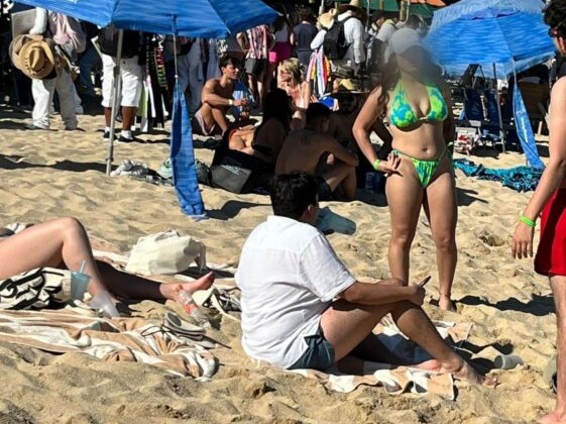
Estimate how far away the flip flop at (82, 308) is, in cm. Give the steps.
Endpoints: (64, 307), (101, 316)
True span: about 16.8 cm
Span in the image = sqrt((101 - 64)^2 + (316 - 307)^2) = 38 px
Focal length: about 1080 px
Depth = focal length * true span / span in the image = 1080 * 16.8 / 38 = 477.5 cm
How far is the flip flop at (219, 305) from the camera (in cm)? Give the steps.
Endpoints: (192, 295), (239, 308)
True span: about 23.7 cm
Span in the image = sqrt((239 - 192)^2 + (308 - 295)^2) = 49 px
Depth = focal length * true span / span in the image = 1080 * 23.7 / 49 = 522.4 cm
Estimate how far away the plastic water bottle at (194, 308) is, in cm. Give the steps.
Endpoints: (178, 292), (209, 325)
True span: about 21.2 cm
Span in the image = sqrt((209 - 178)^2 + (325 - 292)^2) = 45 px
Depth = focal length * true span / span in the image = 1080 * 21.2 / 45 = 508.8 cm
